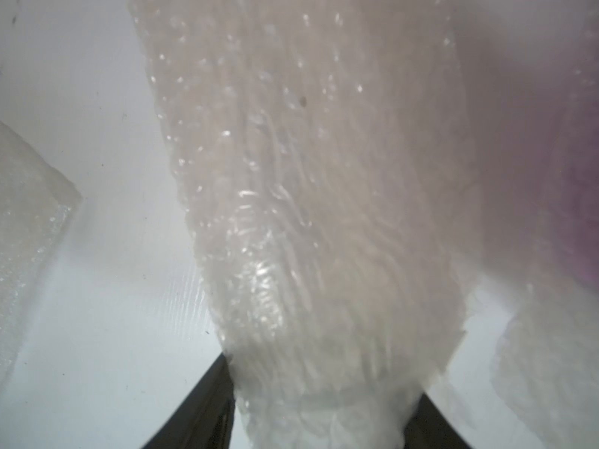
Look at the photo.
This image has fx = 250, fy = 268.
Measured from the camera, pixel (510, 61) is 11.6 centimeters away.
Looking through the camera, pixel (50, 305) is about 21.8 centimeters away.
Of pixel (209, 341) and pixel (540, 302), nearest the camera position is pixel (540, 302).
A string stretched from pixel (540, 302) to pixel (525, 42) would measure 11.7 centimeters.
